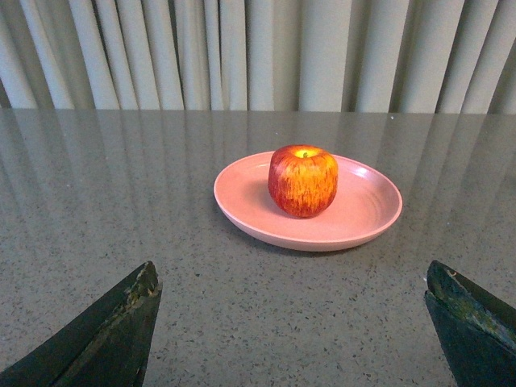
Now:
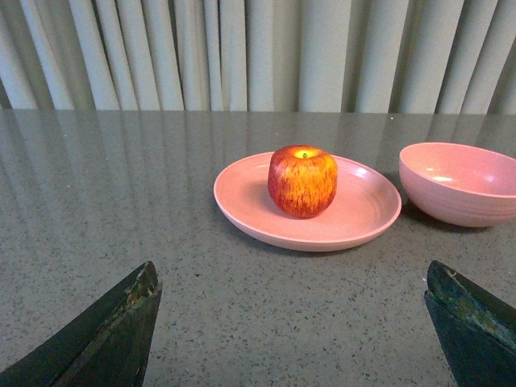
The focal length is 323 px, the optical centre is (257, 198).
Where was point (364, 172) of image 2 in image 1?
[365, 172]
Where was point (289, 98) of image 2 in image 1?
[289, 98]
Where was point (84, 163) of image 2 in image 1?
[84, 162]
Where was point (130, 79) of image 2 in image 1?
[130, 78]
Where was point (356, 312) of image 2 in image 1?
[357, 312]
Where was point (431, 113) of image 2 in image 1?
[432, 112]
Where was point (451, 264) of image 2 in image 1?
[452, 264]
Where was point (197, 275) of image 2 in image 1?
[197, 275]
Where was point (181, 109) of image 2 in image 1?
[181, 108]
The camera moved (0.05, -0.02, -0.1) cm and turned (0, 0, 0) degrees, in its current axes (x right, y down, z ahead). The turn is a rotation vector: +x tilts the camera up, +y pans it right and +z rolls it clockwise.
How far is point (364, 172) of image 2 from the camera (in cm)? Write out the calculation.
In image 1: (365, 172)
Lens distortion: small
Corrected for the turn = (365, 172) rotated by (0, 0, 0) degrees = (365, 172)
Shift in x = 365 - 364 = 1 px, too small to triangulate
Depth by eye: about 38.6 cm
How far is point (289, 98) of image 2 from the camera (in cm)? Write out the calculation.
In image 1: (289, 98)
Lens distortion: small
Corrected for the turn = (289, 98) rotated by (0, 0, 0) degrees = (289, 98)
Shift in x = 289 - 289 = 0 px, too small to triangulate
Depth by eye: about 73.4 cm
